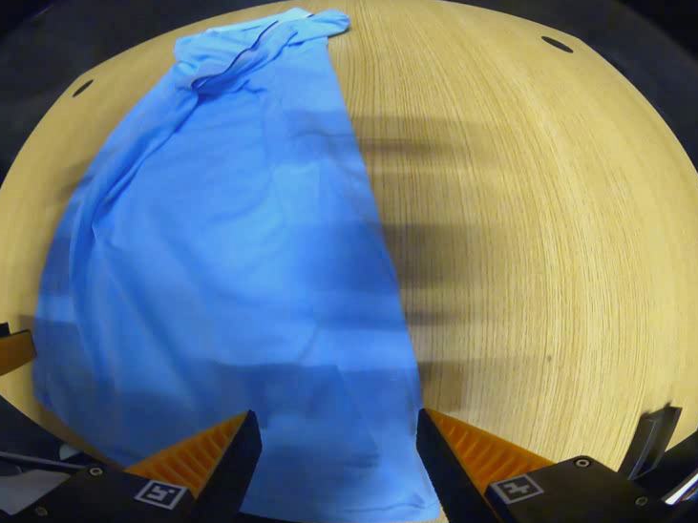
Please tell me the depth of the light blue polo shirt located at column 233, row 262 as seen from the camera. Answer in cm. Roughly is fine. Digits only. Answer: 18
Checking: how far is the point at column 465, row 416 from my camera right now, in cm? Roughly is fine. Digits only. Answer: 14
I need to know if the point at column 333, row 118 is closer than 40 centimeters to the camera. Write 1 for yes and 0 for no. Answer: 1
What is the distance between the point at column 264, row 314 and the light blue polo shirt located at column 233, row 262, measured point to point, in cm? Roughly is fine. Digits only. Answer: 4
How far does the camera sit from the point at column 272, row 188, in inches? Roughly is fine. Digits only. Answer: 7
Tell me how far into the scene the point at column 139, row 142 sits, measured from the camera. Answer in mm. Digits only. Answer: 193
